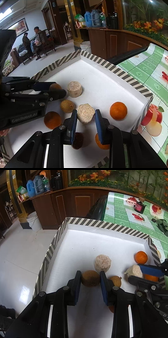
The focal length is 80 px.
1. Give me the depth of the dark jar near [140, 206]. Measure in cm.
28.4 cm
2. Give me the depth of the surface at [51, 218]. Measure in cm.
121.8 cm
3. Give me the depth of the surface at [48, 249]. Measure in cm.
11.6 cm
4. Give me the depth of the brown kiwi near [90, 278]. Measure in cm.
10.5 cm
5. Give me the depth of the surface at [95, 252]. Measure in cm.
16.3 cm
